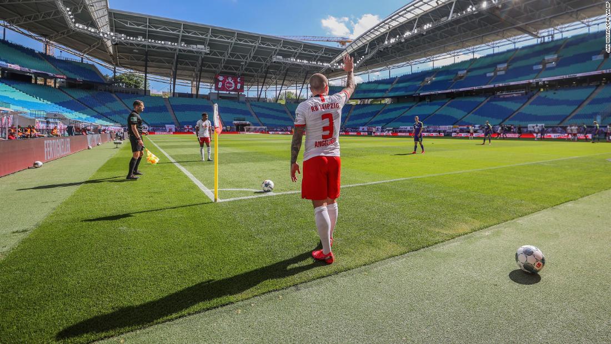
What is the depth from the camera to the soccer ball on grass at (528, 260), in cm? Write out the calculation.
Opposite edges: (515, 259), (545, 259)
Physical size across the line of sight ≈ 31.5 cm
Apparent size = 545 - 515 = 30 px
Focal length ≈ 300 px
Distance from the camera = focal length · physical size / apparent size = 300 · 31.5 / 30 = 315.0 cm
